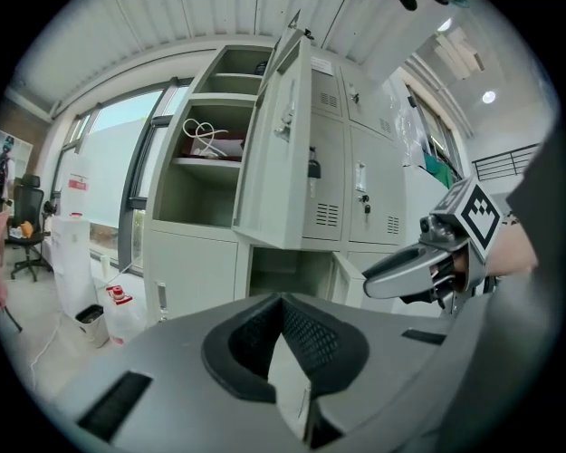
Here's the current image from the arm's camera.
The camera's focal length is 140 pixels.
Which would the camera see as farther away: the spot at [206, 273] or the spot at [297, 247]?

The spot at [206, 273]

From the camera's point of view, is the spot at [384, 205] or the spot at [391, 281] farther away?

The spot at [384, 205]

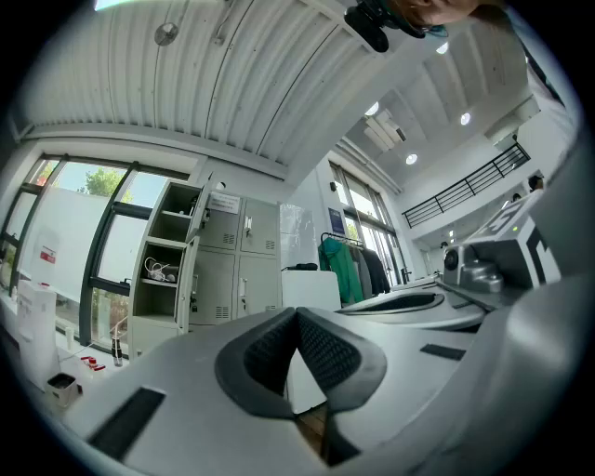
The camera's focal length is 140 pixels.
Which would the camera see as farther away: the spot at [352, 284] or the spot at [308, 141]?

The spot at [308, 141]

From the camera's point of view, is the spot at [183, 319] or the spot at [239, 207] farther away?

The spot at [239, 207]

